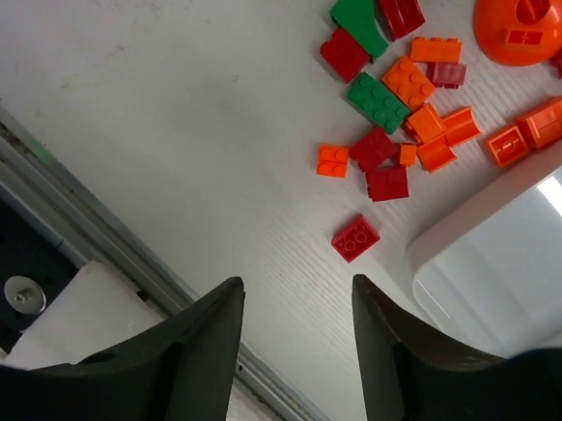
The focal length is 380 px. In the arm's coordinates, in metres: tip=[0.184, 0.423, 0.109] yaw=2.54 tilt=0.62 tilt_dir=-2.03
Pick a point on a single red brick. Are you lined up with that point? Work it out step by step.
Single red brick: at (354, 238)
Going straight down, the gripper lands at: (316, 231)
Offset right in the picture ≈ 0.022 m
Offset up in the picture ≈ -0.001 m
Picture right, in the arm's axes = (cos(yaw), sin(yaw)) = (cos(2.54), sin(2.54)) = (-0.824, 0.566)
Picture up, in the arm's axes = (-sin(yaw), cos(yaw)) = (-0.566, -0.824)
Move = offset right × picture right + offset up × picture up = 0.022 × (-0.824, 0.566) + (-0.001) × (-0.566, -0.824) = (-0.018, 0.013) m
New position = tip + move = (0.184, 0.423) + (-0.018, 0.013) = (0.166, 0.436) m
Length of the move = √((-0.018)² + 0.013²) = 0.022 m
Lined up (within 0.02 m)? 0.022 ≥ 0.02, so no
